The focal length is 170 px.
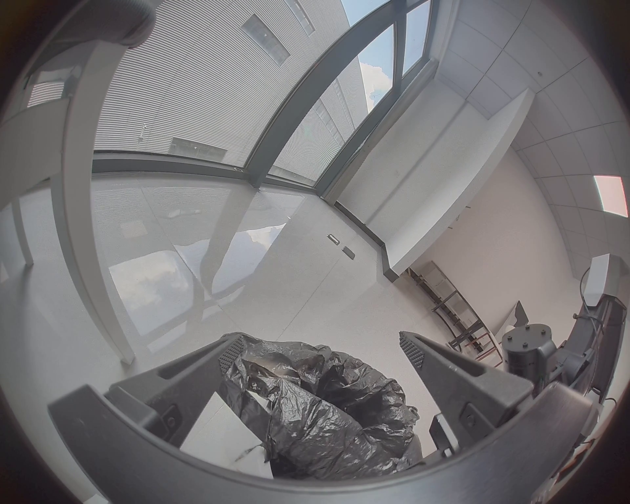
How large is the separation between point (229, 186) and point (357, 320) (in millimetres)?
1019

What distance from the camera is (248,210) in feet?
2.818

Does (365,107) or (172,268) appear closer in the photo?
(172,268)

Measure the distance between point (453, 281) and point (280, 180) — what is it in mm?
2956

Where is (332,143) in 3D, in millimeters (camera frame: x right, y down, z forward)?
(227, -1365, 1892)

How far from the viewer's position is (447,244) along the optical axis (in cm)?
222.9

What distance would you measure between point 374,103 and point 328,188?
4.641ft

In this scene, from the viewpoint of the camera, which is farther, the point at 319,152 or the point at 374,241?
the point at 374,241

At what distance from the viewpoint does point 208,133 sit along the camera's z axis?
2.321 feet

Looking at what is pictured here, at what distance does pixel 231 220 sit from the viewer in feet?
2.284

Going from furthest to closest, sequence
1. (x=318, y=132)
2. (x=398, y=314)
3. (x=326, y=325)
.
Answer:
1. (x=318, y=132)
2. (x=398, y=314)
3. (x=326, y=325)

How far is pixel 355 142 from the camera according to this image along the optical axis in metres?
2.115

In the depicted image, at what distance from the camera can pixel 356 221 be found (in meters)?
2.686

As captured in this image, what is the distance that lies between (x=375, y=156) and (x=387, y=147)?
0.226m

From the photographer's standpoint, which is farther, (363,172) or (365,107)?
(363,172)

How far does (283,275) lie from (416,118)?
10.005ft

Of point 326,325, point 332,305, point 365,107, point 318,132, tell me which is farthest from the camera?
point 365,107

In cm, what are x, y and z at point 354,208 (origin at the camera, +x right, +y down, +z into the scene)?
(65.2, -72.0, 267.6)

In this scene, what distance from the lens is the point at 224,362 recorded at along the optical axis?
6.9 cm

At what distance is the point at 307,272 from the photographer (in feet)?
2.585

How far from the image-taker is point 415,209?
234.3 centimetres

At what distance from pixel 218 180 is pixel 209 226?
1.544ft

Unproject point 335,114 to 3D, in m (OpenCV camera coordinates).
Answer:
(0.216, -1.422, 1.436)
